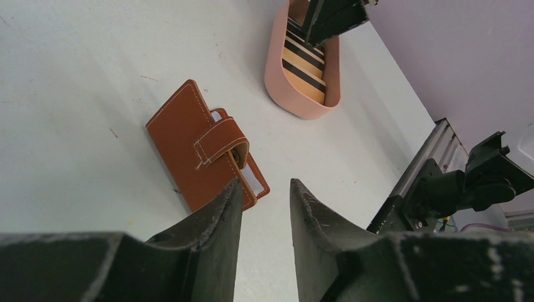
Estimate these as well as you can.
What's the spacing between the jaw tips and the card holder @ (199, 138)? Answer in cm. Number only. 8.0
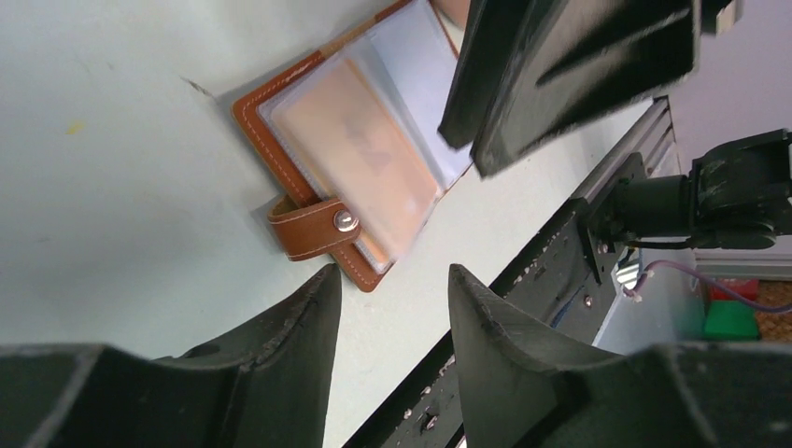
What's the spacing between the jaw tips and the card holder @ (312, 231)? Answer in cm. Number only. 4.1
